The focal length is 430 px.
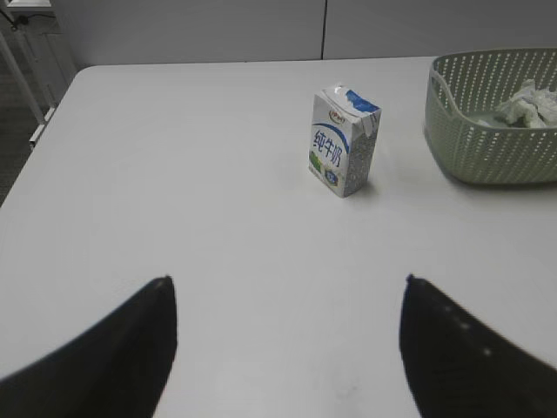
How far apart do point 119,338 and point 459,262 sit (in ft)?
1.31

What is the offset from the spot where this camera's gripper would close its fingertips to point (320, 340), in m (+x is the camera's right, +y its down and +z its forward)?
(0.032, 0.091, 0.246)

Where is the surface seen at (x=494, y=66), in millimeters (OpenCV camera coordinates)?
(267, -163, 539)

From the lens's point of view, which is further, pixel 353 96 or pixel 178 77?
pixel 178 77

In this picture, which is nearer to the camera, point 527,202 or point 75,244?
point 75,244

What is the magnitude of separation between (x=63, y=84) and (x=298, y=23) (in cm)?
212.9

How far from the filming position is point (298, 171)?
0.52m

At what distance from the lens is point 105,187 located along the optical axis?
0.51 meters

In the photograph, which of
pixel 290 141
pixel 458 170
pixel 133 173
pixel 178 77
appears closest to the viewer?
pixel 458 170

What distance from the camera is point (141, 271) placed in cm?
42.0

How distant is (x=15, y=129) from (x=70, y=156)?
1.79 metres

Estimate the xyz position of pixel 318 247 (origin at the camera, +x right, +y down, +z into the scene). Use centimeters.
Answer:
(3.8, 5.3, 43.9)

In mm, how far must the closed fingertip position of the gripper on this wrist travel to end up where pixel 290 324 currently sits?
269

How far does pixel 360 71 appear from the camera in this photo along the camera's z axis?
70.4cm

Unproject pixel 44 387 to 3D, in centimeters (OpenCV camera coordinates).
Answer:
(-3.7, 3.0, 6.8)

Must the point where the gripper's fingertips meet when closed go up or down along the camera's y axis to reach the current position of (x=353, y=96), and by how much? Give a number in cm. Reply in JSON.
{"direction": "up", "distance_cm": 13.7}

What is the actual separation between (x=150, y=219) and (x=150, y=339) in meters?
0.39

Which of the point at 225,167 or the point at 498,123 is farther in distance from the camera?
the point at 498,123

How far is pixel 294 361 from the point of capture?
35.3 centimetres

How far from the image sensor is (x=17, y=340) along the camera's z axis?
36.7 cm

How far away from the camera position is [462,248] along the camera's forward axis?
438 mm

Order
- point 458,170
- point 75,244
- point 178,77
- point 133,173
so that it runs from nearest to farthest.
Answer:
point 75,244 → point 458,170 → point 133,173 → point 178,77

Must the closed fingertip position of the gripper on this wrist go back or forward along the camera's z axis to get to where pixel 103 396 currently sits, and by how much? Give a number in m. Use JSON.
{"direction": "back", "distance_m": 0.045}

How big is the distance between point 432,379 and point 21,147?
7.185 feet

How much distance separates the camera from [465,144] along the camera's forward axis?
1.492 ft

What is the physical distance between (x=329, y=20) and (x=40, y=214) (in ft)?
1.67

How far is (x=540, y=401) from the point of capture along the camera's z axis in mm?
65
